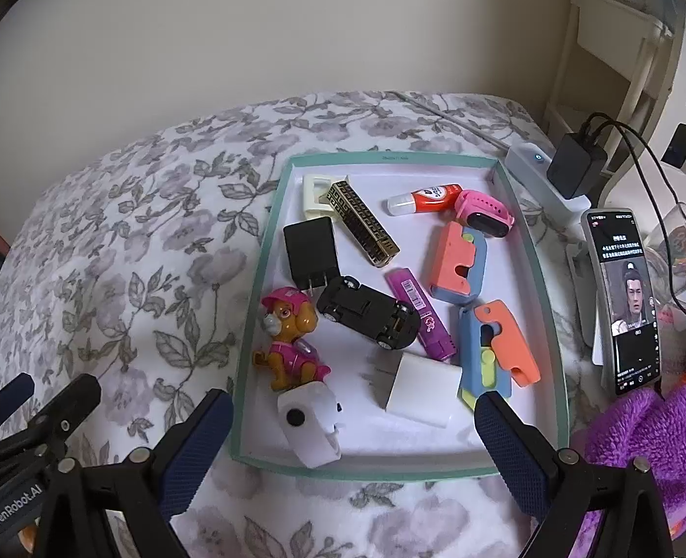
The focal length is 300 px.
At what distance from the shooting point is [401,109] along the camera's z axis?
0.400 meters

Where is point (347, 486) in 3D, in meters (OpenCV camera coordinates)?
(0.002, 0.140, 0.170)

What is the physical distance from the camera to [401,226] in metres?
0.275

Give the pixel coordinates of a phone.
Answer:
(622, 298)

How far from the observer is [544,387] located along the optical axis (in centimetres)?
18.0

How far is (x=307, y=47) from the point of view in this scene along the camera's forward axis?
15.47 inches

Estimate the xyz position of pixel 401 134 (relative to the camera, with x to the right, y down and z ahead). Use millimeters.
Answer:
(74, -190, 359)

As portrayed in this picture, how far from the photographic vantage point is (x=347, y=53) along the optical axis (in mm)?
401

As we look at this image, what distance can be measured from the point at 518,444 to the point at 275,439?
0.174m

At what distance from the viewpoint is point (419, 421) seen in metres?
0.170

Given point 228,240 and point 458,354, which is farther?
point 228,240

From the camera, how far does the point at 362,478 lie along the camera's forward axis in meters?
0.150

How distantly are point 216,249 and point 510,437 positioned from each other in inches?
11.68

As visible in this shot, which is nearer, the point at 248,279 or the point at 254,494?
the point at 254,494

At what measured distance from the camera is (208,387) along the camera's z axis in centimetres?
21.8

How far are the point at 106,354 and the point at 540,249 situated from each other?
0.462m

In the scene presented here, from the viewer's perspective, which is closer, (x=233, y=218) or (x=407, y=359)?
(x=407, y=359)

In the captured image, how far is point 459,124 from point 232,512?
508 millimetres
